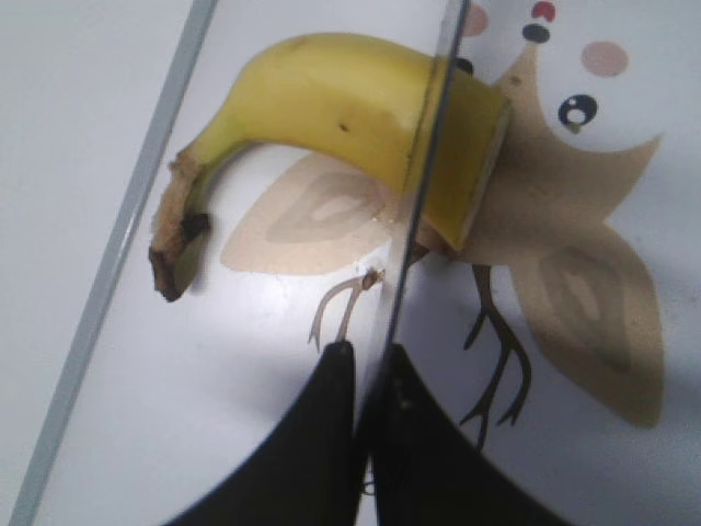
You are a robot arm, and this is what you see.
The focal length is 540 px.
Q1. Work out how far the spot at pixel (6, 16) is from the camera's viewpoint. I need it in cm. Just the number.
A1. 19.4

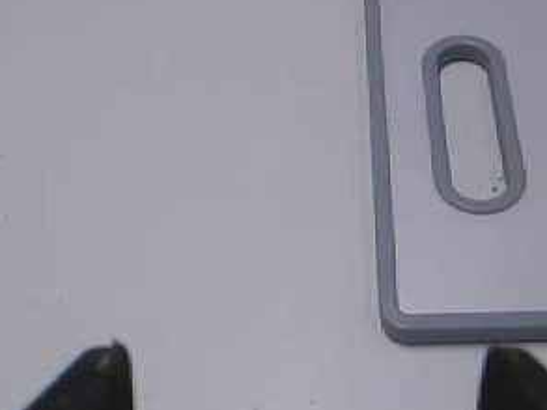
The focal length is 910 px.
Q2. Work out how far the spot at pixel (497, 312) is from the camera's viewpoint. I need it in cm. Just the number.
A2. 36.8

